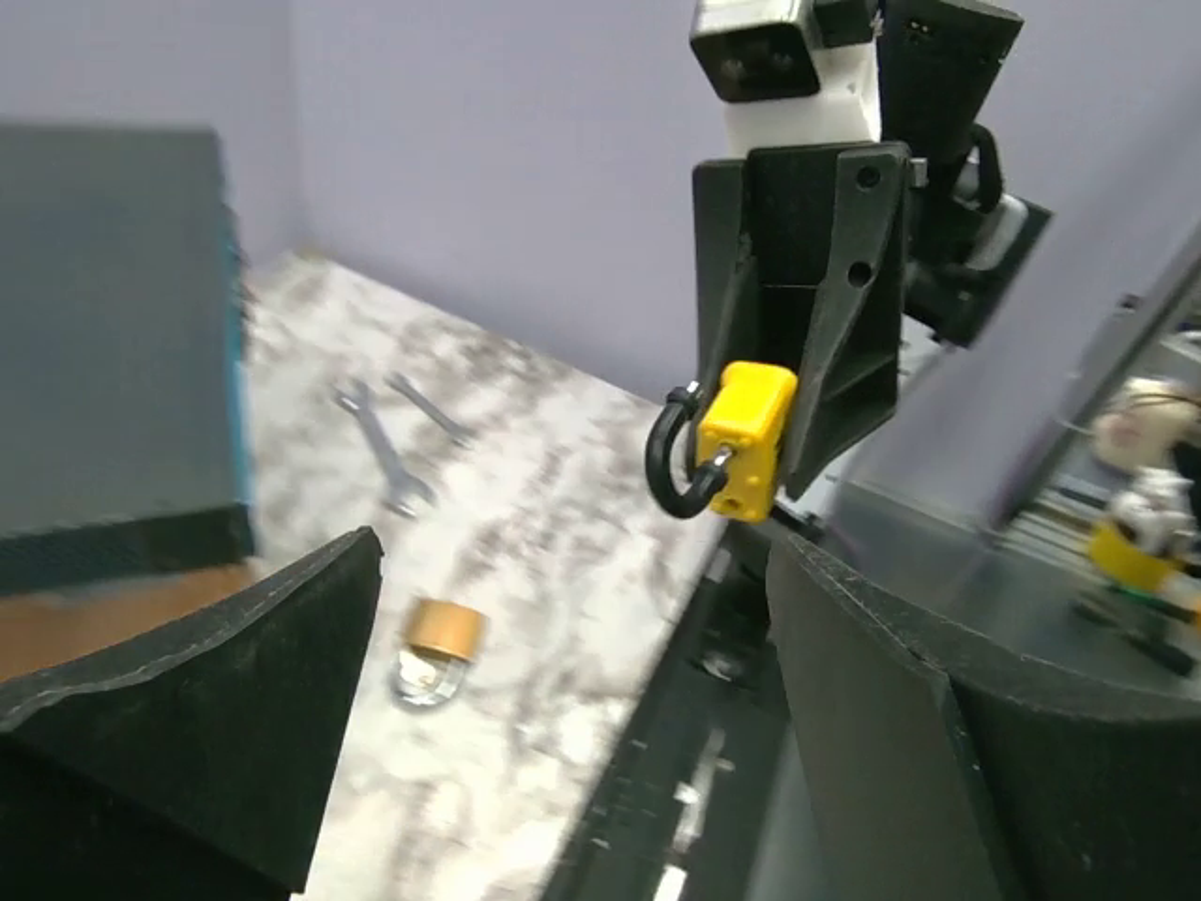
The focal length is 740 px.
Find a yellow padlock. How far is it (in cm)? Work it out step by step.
Position in the image: (744, 421)
Opposite edges: (726, 515), (757, 363)
Size in the image = √((757 - 726)² + (515 - 363)²) = 155 px
Physical size ≈ 5.5 cm
Distance from the camera = focal length × physical size / size in the image = 740 × 5.5 / 155 = 26.3 cm
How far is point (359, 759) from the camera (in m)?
0.57
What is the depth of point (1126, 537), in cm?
88.2
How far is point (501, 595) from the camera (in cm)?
71.0
